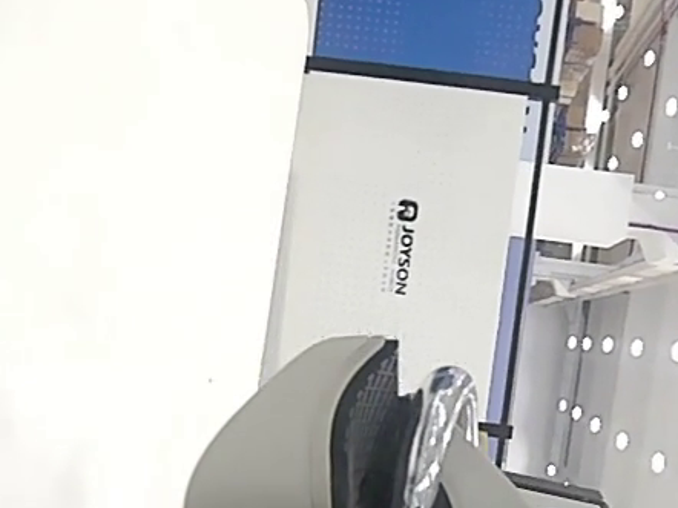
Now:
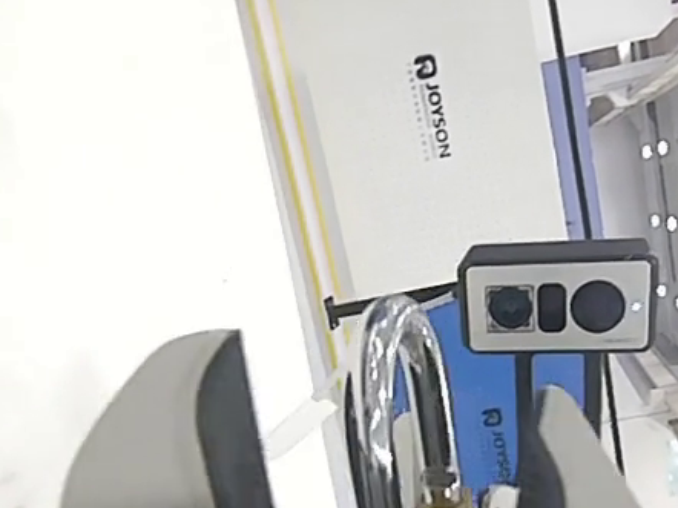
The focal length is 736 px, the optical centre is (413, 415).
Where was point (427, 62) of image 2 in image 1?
[409, 207]
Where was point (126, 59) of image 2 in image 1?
[206, 176]
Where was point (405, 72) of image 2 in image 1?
[388, 210]
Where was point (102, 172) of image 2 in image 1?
[159, 271]
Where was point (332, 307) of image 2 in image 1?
hidden
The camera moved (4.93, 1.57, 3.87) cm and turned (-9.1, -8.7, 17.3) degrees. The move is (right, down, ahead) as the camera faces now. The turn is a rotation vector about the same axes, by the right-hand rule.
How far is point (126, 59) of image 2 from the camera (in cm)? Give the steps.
Same point in image 1: (206, 176)
Lens distortion: too large to triangulate
Depth by eye ≈ 39.0 cm
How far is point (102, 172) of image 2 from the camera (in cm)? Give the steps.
Same point in image 1: (159, 271)
Lens distortion: small
Corrected for the turn = (159, 271) rotated by (9.1, 8.7, -17.3) degrees = (223, 222)
Shift in x = 223 - 102 = 121 px
Pixels from centre = 223 - 413 = -190 px
Depth = (focal length * move right - pixels from centre * move ahead) / shift = (736 * 4.93 - (-190) * 3.87) / 121 = (3628.48 - (-735.3)) / 121 = 4363.78 / 121 = 36.1 cm
